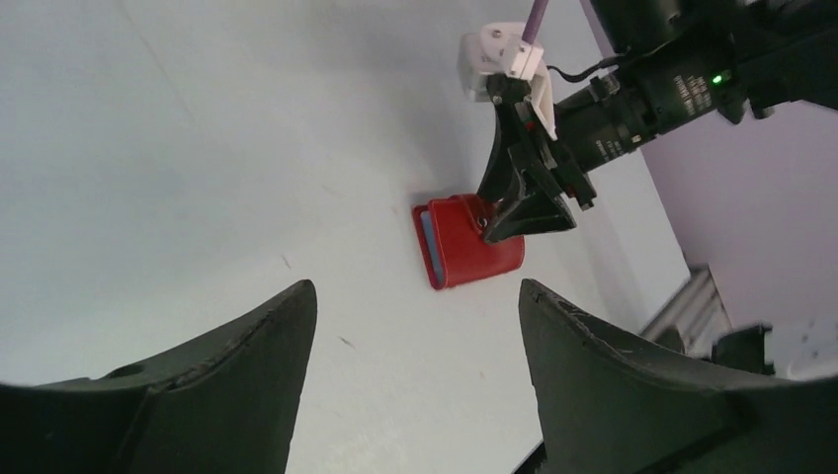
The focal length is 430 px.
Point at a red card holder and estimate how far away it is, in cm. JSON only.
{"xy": [472, 261], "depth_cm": 36.9}
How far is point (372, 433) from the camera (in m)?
0.297
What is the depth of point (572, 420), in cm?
9.8
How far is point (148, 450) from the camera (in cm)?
5.9
